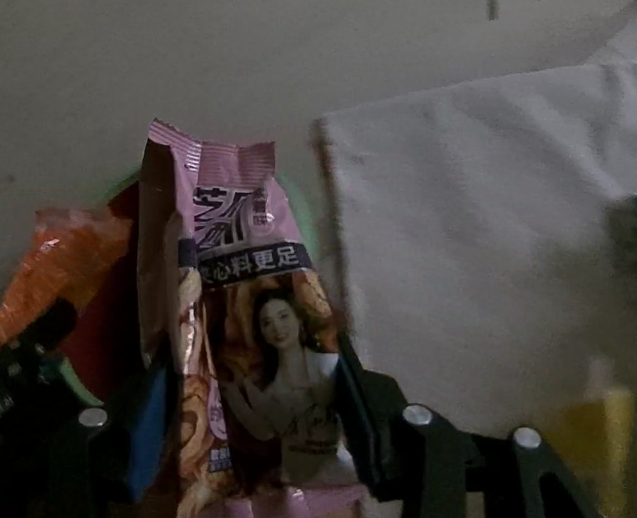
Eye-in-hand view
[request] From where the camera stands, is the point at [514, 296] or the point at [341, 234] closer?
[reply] The point at [514, 296].
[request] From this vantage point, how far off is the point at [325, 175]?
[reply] I'd say 11.9 inches.
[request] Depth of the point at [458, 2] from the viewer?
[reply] The camera is 19.3 inches from the point at [458, 2].
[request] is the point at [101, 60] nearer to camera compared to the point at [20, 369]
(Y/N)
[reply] N
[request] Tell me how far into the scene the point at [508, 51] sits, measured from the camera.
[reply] 25.1 inches or so.
